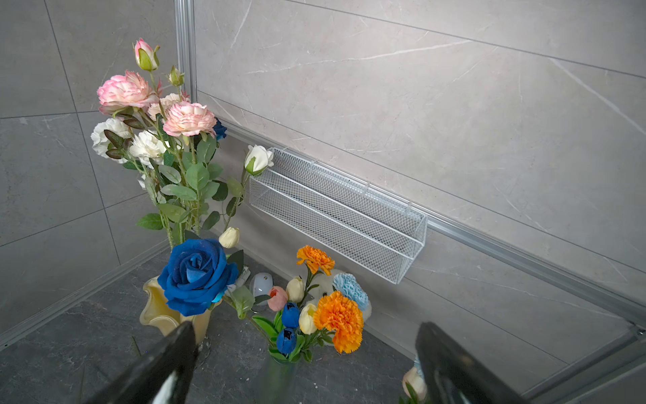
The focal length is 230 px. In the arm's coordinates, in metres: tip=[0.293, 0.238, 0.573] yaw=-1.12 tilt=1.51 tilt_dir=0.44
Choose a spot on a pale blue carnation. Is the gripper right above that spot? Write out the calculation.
Pale blue carnation: pixel (351, 284)
Where the gripper would land: below the image
Offset right in the image ≈ 0.114 m
Offset up in the image ≈ 0.216 m
Image right, in the arm's axes = (cos(yaw), sin(yaw)) = (cos(-1.12), sin(-1.12)) = (0.436, -0.900)
Image up, in the arm's axes = (-sin(yaw), cos(yaw)) = (0.900, 0.436)
Move = offset right * image right + offset up * image up = 0.114 * (0.436, -0.900) + 0.216 * (0.900, 0.436) = (0.244, -0.008) m
New position = tip + move = (0.293, 0.238) + (0.244, -0.008) = (0.537, 0.230) m
Length of the move = sqrt(0.244^2 + (-0.008)^2) = 0.244 m
Lined up (within 0.02 m)? 0.244 >= 0.02, so no
